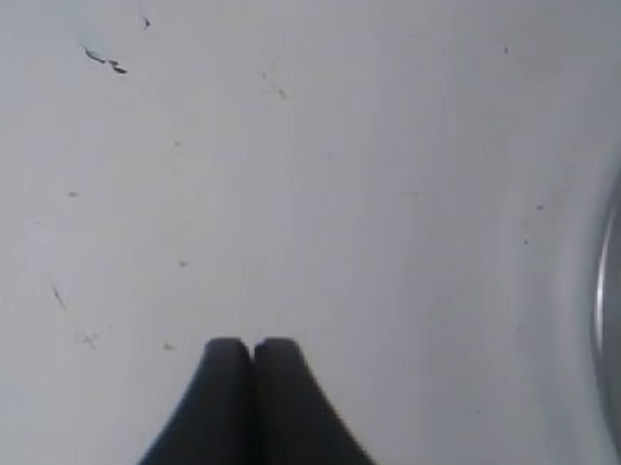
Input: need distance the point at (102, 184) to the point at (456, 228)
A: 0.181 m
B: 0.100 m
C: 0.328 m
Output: B
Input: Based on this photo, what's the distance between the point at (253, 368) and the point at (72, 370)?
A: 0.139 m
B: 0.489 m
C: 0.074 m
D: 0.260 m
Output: A
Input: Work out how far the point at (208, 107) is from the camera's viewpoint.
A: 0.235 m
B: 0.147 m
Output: A
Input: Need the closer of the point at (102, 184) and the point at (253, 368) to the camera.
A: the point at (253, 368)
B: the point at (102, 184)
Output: A
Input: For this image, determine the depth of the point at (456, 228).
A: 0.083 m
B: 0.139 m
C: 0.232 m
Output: C
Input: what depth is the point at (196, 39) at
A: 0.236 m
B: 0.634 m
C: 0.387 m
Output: A
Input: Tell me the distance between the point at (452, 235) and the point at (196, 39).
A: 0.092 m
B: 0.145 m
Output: A
